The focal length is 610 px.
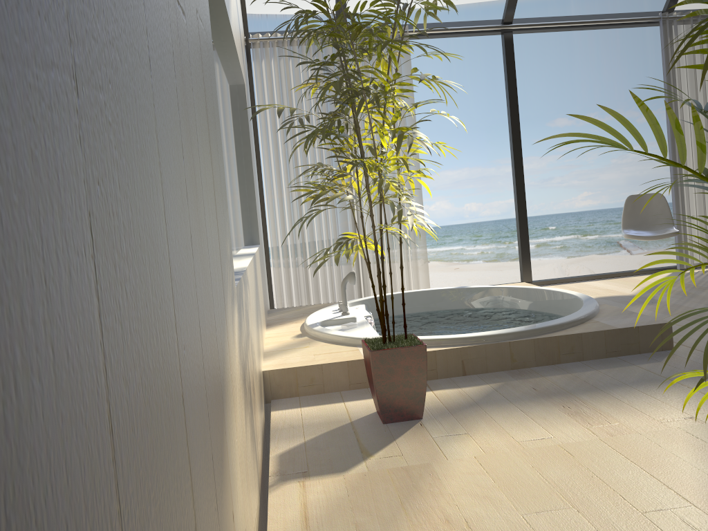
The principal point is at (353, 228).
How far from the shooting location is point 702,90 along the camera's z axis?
195 inches

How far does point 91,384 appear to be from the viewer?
0.36 metres

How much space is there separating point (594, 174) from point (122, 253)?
618 inches

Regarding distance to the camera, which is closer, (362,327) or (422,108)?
(362,327)

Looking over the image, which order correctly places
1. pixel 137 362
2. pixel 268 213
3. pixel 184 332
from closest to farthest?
pixel 137 362 → pixel 184 332 → pixel 268 213

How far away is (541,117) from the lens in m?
15.0

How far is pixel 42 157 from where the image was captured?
32 centimetres

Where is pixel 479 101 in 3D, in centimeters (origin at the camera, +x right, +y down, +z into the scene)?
(311, -316, 1515)

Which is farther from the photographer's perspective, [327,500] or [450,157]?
[450,157]

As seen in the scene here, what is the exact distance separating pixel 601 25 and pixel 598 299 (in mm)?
2294

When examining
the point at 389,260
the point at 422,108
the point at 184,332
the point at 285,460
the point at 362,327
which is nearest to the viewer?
the point at 184,332

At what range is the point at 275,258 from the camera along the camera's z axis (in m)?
4.58

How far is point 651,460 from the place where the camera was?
167 cm

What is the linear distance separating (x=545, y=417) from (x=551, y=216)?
540 inches

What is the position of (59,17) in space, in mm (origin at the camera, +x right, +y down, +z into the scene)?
(-176, -126, 366)

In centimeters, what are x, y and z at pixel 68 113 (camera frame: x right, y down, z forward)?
(-17, -7, 37)

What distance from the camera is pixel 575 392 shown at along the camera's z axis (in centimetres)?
229

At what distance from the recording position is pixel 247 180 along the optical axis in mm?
3692

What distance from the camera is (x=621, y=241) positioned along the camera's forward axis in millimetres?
14840

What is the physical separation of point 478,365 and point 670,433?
89 centimetres

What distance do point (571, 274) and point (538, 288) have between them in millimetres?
12047

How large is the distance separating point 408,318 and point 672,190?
260 cm

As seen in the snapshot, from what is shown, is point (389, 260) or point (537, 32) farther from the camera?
point (537, 32)
